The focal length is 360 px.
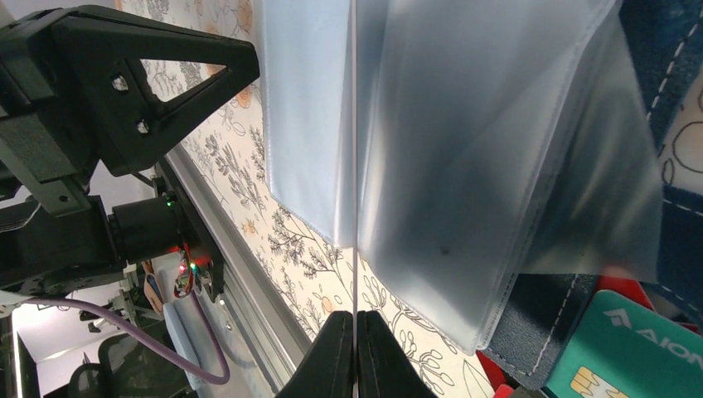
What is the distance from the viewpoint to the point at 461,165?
8.9 cm

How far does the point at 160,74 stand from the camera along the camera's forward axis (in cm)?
36.0

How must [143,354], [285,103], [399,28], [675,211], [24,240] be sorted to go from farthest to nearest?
[143,354], [24,240], [285,103], [399,28], [675,211]

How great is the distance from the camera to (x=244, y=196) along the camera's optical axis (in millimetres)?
255

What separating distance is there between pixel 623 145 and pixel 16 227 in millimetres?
393

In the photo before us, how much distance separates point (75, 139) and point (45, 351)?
14.129 feet

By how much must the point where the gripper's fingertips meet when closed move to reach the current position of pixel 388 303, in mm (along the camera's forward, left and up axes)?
(56, -13, -9)

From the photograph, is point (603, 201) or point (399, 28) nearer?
point (603, 201)

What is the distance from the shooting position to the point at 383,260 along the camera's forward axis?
120 mm

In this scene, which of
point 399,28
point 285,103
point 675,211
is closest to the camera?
point 675,211

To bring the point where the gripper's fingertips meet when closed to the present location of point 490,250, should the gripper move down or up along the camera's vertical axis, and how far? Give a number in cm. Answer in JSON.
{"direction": "up", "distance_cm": 2.2}

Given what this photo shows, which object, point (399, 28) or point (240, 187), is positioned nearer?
point (399, 28)

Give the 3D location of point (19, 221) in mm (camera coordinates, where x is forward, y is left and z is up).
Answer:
(288, 273, -16)

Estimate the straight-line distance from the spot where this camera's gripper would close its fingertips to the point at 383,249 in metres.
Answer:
0.031

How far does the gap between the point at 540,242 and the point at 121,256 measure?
0.368 meters

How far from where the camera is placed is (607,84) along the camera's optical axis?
68 millimetres

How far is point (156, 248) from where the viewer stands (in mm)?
357

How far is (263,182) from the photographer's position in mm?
223

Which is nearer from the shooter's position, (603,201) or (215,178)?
(603,201)

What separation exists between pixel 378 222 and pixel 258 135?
12.3 cm

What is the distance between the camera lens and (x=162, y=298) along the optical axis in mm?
713

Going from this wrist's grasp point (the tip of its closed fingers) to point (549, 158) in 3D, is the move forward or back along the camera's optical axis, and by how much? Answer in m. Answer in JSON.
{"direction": "back", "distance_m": 0.021}

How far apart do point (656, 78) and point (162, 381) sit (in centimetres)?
250.2

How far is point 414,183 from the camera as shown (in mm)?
103

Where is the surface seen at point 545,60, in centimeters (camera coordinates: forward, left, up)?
(6.8, -3.7, 2.7)

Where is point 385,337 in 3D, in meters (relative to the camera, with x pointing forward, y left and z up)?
(0.074, -0.007, -0.028)

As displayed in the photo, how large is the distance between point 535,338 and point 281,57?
126 mm
